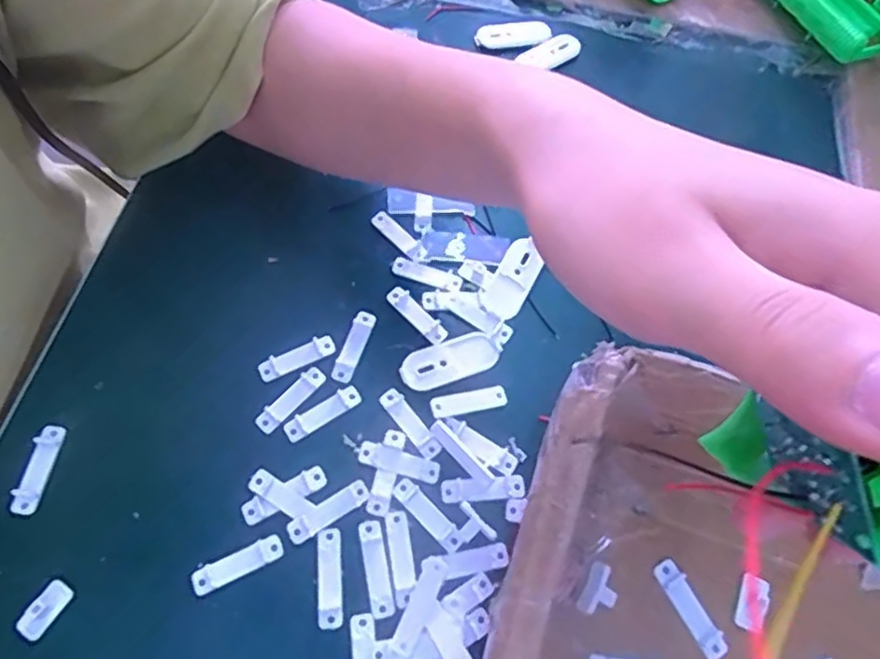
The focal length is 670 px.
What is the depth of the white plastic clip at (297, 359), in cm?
32.7
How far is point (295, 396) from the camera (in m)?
0.32
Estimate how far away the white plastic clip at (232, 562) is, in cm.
28.1
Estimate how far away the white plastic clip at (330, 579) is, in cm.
28.1
